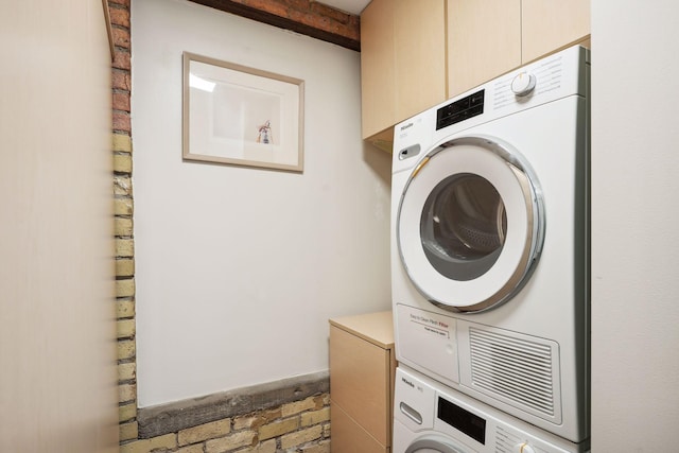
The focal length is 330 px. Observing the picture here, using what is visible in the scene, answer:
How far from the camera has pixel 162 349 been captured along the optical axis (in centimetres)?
143

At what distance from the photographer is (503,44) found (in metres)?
1.09

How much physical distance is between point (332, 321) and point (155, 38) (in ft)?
5.02

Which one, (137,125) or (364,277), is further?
(364,277)

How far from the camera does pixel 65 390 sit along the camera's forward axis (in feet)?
1.56

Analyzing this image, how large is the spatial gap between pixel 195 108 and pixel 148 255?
67 centimetres

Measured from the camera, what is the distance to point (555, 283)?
812mm

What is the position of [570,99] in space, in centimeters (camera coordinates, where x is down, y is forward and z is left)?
(-30, 80, -55)

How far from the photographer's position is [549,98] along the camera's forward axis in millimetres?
840

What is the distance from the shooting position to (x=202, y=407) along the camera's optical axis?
1482 millimetres

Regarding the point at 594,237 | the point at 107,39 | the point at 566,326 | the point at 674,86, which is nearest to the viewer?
the point at 674,86

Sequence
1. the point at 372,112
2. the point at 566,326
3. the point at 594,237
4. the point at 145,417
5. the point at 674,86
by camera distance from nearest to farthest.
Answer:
1. the point at 674,86
2. the point at 594,237
3. the point at 566,326
4. the point at 145,417
5. the point at 372,112

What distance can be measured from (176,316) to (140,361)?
0.22m

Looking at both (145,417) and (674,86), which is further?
(145,417)

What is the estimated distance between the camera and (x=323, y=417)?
1.77 meters

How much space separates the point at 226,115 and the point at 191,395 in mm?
1278

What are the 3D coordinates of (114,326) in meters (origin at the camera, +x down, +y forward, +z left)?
(0.37, 1.23, 0.83)

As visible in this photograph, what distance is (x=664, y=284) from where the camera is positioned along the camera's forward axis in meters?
0.54

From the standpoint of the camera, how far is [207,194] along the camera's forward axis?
1533 mm

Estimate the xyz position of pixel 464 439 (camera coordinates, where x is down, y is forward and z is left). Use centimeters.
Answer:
(65, 102, -38)

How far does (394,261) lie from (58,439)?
106 centimetres

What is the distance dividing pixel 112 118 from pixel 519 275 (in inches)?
60.2

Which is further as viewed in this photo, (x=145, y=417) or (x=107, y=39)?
(x=145, y=417)
